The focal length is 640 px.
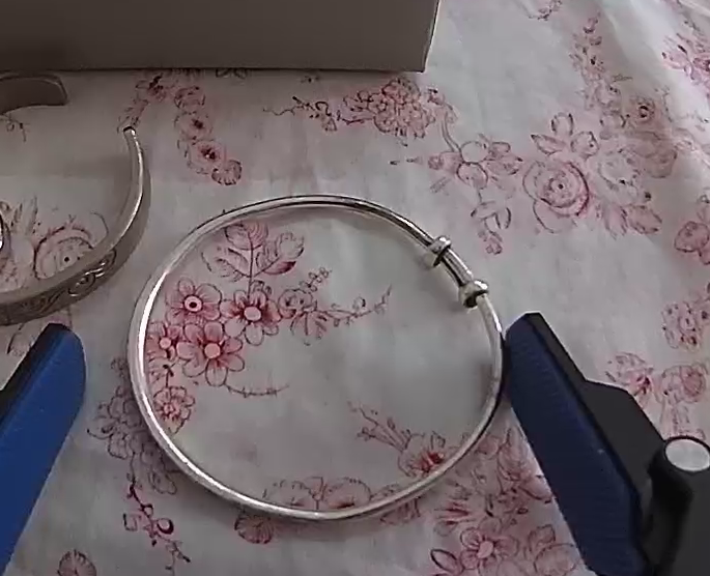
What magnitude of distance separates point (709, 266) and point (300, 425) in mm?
98

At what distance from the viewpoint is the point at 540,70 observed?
0.533 ft

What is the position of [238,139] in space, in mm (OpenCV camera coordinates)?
(-27, -35, 146)

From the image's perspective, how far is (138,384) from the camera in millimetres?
116

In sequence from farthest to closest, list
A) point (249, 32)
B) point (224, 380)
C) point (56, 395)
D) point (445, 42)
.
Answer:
point (445, 42)
point (249, 32)
point (224, 380)
point (56, 395)

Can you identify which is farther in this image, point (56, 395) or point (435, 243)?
point (435, 243)

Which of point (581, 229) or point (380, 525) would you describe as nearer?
point (380, 525)

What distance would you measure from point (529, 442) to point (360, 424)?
3.1 centimetres

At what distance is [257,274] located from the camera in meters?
0.131

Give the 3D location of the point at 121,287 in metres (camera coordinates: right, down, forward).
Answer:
(-0.048, 0.001, 0.127)

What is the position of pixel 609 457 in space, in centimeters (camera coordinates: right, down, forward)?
(3.4, 2.4, 8.0)

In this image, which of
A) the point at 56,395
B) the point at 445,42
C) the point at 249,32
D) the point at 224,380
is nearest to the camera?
the point at 56,395

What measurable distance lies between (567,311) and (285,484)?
6.7 cm

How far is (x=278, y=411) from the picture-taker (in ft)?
0.389

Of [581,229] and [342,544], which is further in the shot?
[581,229]

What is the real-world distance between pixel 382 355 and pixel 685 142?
99mm

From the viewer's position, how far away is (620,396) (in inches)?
3.61

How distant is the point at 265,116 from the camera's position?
0.490 ft

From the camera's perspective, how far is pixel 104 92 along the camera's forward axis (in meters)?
0.150

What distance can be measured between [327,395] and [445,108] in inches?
3.07

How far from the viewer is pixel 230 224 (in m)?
0.135

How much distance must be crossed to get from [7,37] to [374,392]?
124mm

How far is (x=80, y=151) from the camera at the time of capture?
0.465 feet
